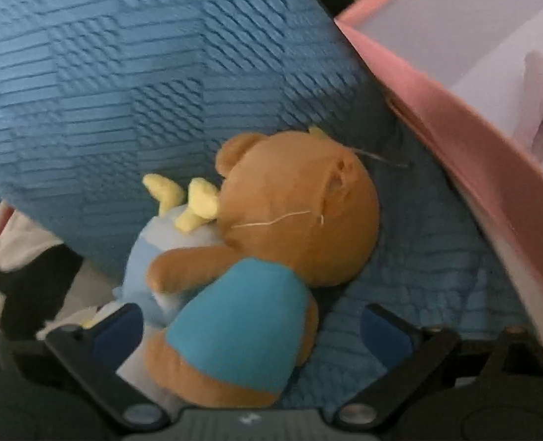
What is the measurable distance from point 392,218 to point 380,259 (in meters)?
0.034

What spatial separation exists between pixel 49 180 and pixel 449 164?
1.071ft

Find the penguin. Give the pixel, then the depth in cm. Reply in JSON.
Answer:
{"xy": [157, 261], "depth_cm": 23.2}

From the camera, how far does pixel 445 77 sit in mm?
253

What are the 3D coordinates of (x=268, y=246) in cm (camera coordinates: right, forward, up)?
(-0.2, 22.4, -1.6)

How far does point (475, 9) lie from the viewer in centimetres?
23.0

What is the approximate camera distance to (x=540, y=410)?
4.8 centimetres

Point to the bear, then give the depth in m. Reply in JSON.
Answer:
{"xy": [276, 251], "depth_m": 0.224}

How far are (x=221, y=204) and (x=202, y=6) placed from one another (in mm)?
135

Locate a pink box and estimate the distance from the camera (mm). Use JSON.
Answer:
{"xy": [469, 122], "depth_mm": 137}

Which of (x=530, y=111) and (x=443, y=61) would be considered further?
(x=443, y=61)

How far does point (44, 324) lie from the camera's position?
32.5 cm

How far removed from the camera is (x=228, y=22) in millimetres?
219

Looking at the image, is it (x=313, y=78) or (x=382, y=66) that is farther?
(x=313, y=78)

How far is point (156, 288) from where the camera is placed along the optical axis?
0.744 ft

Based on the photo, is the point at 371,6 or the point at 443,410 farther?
the point at 371,6

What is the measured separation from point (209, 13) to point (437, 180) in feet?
0.647

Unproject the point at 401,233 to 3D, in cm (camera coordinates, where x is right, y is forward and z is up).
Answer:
(9.3, 25.1, -0.9)

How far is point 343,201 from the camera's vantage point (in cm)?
22.2

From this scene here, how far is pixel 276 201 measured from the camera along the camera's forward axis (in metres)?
0.221
